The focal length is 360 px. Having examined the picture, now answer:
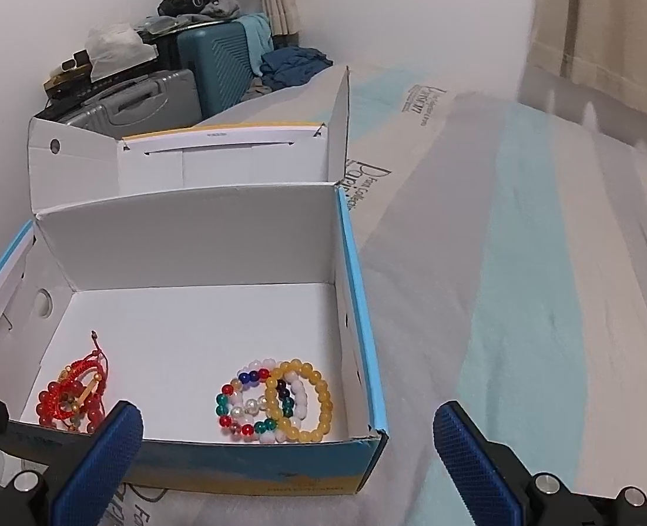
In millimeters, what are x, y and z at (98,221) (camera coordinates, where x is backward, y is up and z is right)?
(-325, 49, -232)

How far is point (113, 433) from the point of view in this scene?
7.7 cm

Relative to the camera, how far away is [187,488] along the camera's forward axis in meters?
0.21

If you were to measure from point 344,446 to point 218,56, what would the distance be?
43.68 inches

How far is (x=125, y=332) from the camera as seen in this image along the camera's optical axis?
0.34m

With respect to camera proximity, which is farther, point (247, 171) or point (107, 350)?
point (247, 171)

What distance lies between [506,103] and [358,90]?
480mm

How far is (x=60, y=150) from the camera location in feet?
1.17

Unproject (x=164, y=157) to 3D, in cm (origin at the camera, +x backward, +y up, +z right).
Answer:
(-52.6, 17.5, -24.9)

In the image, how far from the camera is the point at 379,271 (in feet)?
1.36

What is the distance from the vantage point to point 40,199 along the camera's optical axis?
0.32 meters

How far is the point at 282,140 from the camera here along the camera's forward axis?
0.54 metres

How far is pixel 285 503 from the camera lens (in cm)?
22.3

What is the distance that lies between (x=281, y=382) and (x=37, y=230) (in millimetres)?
316

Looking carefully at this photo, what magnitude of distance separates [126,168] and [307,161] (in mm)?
299

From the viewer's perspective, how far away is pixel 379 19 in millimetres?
1058

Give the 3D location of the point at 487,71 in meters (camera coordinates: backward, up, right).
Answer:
(-1.013, 0.655, 0.559)

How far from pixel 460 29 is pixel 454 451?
4.213 feet

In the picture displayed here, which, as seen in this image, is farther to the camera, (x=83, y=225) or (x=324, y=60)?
(x=324, y=60)

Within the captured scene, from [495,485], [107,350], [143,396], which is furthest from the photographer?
[107,350]

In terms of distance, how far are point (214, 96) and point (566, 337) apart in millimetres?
1065

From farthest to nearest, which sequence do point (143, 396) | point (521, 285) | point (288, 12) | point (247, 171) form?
point (288, 12) > point (247, 171) > point (521, 285) > point (143, 396)

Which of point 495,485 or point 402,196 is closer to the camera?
point 495,485
